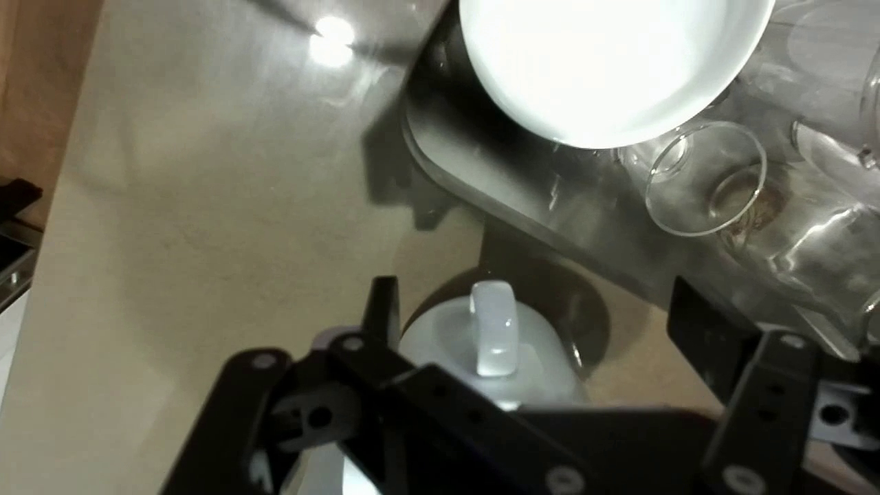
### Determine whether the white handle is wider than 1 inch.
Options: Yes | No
No

